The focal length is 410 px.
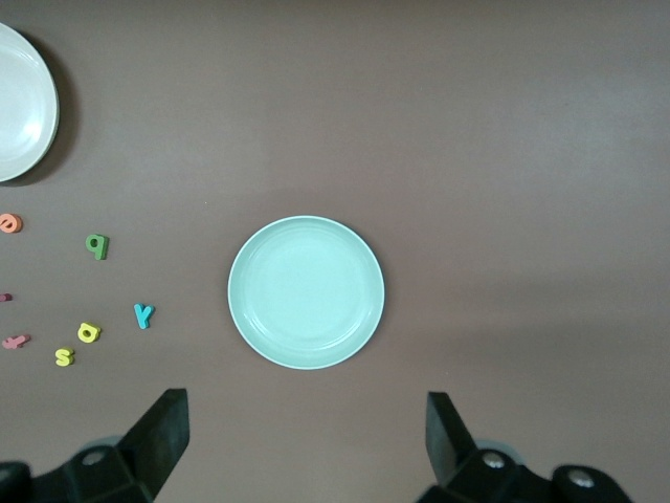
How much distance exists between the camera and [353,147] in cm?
51.4

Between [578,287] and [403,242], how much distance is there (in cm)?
23.7

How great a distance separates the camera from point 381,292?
0.51m

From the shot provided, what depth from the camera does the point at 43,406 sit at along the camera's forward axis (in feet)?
1.89

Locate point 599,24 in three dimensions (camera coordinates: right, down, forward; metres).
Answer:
(0.317, -0.277, 0.487)

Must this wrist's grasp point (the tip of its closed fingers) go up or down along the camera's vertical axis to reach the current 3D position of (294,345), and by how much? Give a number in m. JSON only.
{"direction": "down", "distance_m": 0.063}

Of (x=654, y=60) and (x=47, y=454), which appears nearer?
(x=654, y=60)

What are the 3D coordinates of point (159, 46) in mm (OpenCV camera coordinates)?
(-225, -261, 508)

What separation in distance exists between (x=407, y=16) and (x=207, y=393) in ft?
1.84

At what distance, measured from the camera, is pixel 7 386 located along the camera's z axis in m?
0.57

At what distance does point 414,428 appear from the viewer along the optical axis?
21.96 inches

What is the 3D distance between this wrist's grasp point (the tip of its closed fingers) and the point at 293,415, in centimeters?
43.5

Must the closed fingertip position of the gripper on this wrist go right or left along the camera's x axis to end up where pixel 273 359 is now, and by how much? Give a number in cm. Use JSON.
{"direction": "left", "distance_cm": 7.3}

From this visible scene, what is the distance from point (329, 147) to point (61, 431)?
0.56 meters

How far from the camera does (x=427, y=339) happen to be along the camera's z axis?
54.1cm

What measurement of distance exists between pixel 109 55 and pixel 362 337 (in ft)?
1.59

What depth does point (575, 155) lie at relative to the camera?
50.6cm

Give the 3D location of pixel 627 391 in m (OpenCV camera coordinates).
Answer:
(0.390, 0.186, 0.540)

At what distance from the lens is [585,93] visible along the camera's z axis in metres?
0.50

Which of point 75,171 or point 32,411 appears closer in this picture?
point 75,171

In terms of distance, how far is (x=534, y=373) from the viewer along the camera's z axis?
54.2 cm

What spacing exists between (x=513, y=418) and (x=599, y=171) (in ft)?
1.13

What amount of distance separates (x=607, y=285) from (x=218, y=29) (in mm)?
596

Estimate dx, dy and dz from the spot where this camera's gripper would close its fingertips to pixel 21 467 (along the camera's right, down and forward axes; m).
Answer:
(-0.078, 0.001, -0.050)

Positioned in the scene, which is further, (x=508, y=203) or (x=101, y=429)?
(x=101, y=429)
